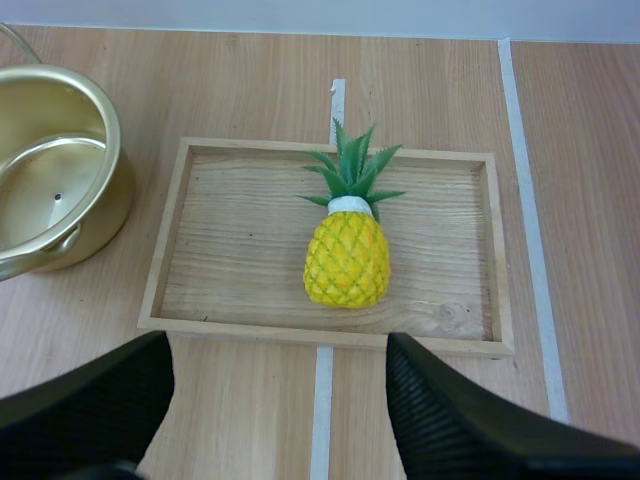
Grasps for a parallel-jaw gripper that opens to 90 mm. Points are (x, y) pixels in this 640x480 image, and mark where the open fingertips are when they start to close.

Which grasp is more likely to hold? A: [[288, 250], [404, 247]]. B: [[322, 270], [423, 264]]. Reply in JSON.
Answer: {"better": "A", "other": "finger_hits_object"}

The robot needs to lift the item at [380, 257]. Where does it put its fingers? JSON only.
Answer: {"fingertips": [[301, 221], [393, 220]]}

